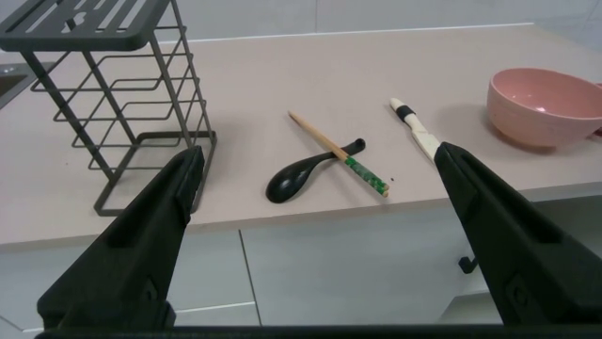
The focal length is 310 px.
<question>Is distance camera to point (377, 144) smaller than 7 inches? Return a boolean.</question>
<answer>false</answer>
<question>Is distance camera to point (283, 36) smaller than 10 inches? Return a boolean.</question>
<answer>false</answer>
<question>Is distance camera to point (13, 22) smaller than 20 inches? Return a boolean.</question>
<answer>true</answer>
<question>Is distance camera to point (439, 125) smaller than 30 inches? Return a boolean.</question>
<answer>true</answer>
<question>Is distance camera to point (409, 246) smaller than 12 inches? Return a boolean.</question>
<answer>false</answer>
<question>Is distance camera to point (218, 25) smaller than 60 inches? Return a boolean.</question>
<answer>true</answer>
